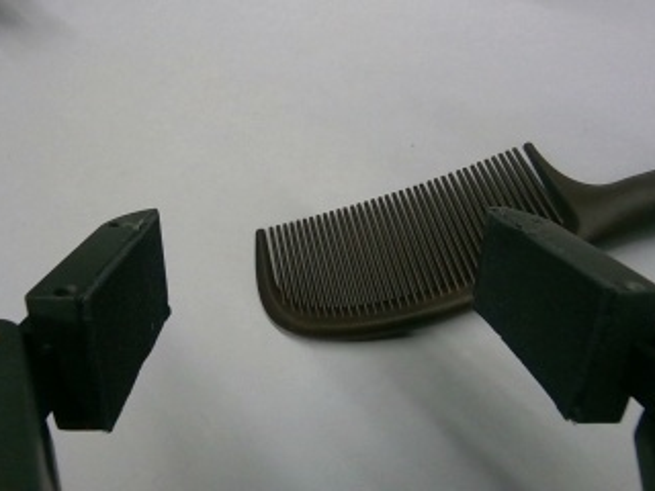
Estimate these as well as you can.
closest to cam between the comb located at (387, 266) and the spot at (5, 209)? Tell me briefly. The comb located at (387, 266) is nearer the lens.
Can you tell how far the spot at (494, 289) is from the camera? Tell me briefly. Roughly 10.2 cm from the viewpoint.
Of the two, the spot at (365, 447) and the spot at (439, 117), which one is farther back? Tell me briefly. That's the spot at (439, 117).
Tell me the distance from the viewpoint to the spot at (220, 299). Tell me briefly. Close to 16.1 cm.
